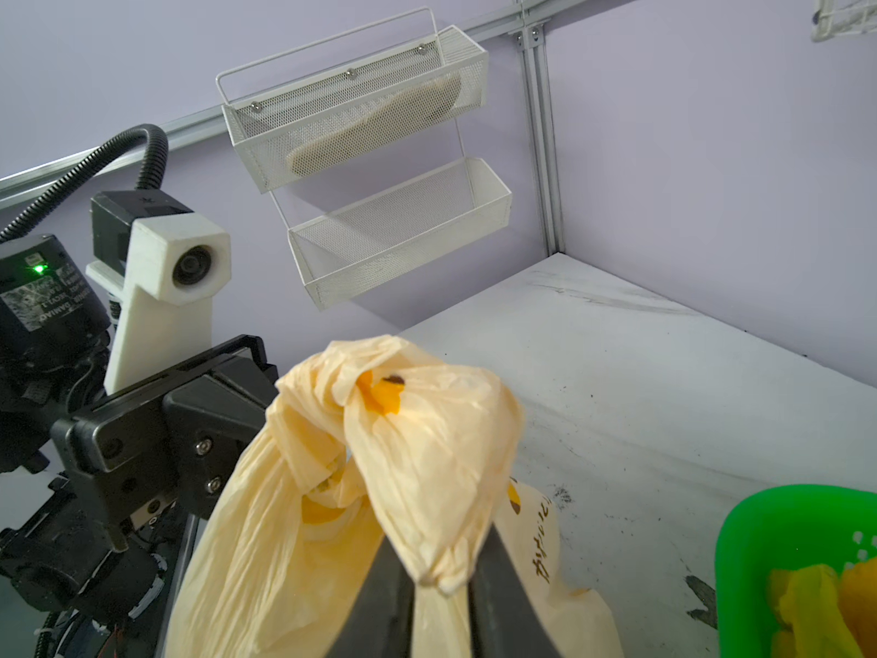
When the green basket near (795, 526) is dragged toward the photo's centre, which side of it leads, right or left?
left
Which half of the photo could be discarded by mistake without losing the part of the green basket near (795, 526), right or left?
left
